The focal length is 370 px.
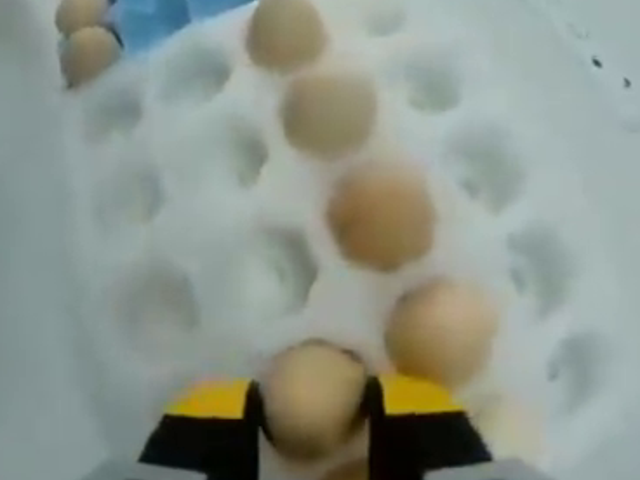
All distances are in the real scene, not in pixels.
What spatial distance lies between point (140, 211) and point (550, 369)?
0.657 feet

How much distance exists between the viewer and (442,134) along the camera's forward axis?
152mm

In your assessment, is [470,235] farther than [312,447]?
Yes

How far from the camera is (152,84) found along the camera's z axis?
16.7 centimetres

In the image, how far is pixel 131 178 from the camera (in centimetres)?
15.9

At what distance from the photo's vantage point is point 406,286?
135 millimetres

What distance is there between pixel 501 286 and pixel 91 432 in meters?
0.21

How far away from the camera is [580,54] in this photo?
0.661 feet

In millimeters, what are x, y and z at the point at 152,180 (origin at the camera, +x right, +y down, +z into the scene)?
(-79, -27, 157)

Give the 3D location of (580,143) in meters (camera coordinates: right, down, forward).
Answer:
(0.166, -0.057, 0.183)

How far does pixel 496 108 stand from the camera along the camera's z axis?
15.6 centimetres

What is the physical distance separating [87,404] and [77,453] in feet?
0.11

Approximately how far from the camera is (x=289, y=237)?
144 millimetres

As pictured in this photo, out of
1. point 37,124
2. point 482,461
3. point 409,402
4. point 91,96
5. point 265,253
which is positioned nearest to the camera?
point 482,461

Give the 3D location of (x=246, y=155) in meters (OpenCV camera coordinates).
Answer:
(-0.032, -0.036, 0.154)

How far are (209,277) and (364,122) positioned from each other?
0.09m

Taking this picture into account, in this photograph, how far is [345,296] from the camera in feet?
0.45

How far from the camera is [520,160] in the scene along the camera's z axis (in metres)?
0.15

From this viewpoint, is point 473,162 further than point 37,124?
No

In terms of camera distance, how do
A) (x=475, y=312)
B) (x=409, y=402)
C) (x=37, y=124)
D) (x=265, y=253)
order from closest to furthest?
(x=409, y=402)
(x=475, y=312)
(x=265, y=253)
(x=37, y=124)

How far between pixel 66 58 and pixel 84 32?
0.78 inches

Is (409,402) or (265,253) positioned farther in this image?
(265,253)

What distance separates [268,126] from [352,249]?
66 mm
